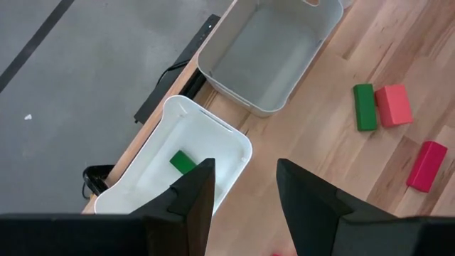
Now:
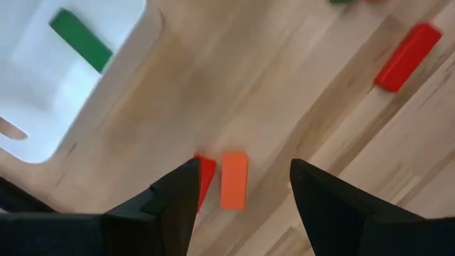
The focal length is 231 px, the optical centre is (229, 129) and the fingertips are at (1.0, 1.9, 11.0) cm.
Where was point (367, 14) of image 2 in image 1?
[387, 137]
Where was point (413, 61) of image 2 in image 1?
[433, 168]
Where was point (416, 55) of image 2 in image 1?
[434, 163]
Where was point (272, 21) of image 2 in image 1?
[321, 146]
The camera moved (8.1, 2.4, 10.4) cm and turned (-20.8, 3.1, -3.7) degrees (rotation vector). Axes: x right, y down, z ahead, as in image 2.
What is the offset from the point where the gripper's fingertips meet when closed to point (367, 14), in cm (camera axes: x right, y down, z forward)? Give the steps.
Same point in image 1: (387, 137)
Lens distortion: small
Without the rotation = (387, 137) rotated by (20.8, -3.1, 3.7) degrees = (378, 62)
Disparity in y = 62 - 14 = 48 px
Pixels from centre = 62 - 129 = -67 px
Depth = (focal length × move down - pixels from centre × move ahead) / disparity = (231 × 2.4 - (-67) × 10.4) / 48 = (554.4 - (-696.8)) / 48 = 1251.2 / 48 = 26.1 cm
Right of the camera ≈ 15.9 cm
Down from the camera ≈ -13.3 cm
From the fingertips = (right, down, depth) - fingertips = (15.9, -13.3, 26.1) - (1.0, 1.9, 11.0) = (14.9, -15.2, 15.1) cm
If I closed now, would that point be between the fingertips? no
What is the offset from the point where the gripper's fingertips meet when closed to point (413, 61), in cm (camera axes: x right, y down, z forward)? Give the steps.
Same point in image 1: (433, 168)
Lens distortion: small
Without the rotation = (433, 168) rotated by (20.8, -3.1, 3.7) degrees = (411, 96)
Disparity in y = 96 - 61 = 35 px
Pixels from centre = 96 - 129 = -33 px
Depth = (focal length × move down - pixels from centre × move ahead) / disparity = (231 × 2.4 - (-33) × 10.4) / 35 = (554.4 - (-343.2)) / 35 = 897.6 / 35 = 25.6 cm
Right of the camera ≈ 20.7 cm
Down from the camera ≈ -7.7 cm
From the fingertips = (right, down, depth) - fingertips = (20.7, -7.7, 25.6) - (1.0, 1.9, 11.0) = (19.7, -9.6, 14.6) cm
If I closed now, would that point be between the fingertips? no
